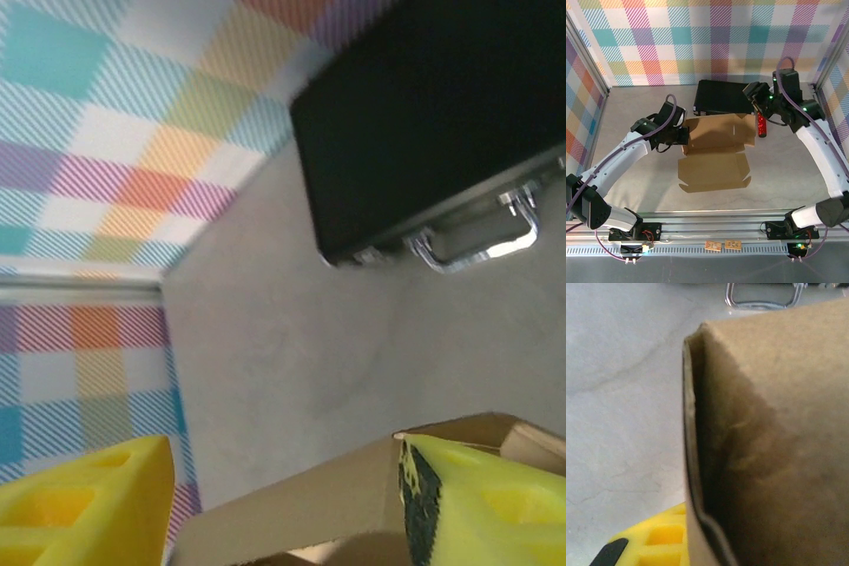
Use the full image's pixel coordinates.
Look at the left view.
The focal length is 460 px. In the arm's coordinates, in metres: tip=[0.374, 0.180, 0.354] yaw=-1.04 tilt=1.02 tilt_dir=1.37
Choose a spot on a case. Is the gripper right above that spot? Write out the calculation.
Case: at (460, 106)
Where the gripper would land: (507, 413)
Error right in the image ≈ -0.096 m
Error up in the image ≈ 0.210 m
Image right, in the arm's axes = (cos(yaw), sin(yaw)) = (cos(-1.04), sin(-1.04)) = (0.506, -0.862)
Image up, in the arm's axes = (-sin(yaw), cos(yaw)) = (0.862, 0.506)
Move = error right · image right + error up · image up = -0.096 · (0.506, -0.862) + 0.210 · (0.862, 0.506) = (0.132, 0.189) m
Target = tip + move = (0.374, 0.180) + (0.132, 0.189) = (0.506, 0.369) m
Length of the move = √(0.132² + 0.189²) = 0.231 m
Lined up (within 0.02 m)? 0.231 ≥ 0.02, so no
